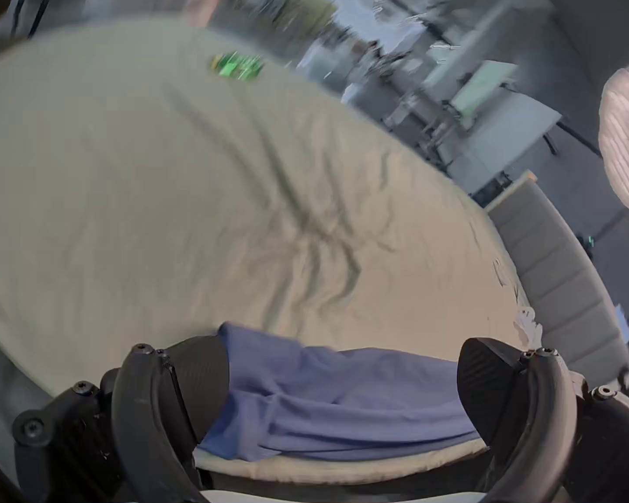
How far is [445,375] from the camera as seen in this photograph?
341 millimetres

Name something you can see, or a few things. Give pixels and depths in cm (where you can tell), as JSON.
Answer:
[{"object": "blue shirt", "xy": [334, 400], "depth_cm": 24.6}, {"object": "bed", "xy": [108, 204]}]

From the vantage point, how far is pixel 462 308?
0.500m

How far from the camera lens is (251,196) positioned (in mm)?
344

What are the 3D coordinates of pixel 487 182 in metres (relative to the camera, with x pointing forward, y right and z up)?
(2.444, 2.094, 0.810)

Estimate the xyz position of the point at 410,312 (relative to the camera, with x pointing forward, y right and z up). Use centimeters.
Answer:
(39.4, 16.0, -10.6)

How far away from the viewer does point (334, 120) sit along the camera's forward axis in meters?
0.692

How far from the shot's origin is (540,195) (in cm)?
90.1

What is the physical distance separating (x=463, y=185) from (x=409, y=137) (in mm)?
1162

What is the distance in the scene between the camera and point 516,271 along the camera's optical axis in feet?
3.025

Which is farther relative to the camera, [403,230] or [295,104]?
[295,104]

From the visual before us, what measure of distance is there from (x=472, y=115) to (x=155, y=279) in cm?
434.4

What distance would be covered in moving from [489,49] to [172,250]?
6.867 meters

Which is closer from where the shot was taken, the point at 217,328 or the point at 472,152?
the point at 217,328

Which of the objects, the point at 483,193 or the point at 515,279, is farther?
the point at 483,193

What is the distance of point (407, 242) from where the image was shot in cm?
51.0

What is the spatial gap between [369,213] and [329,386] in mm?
341

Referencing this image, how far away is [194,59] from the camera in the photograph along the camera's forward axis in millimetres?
482
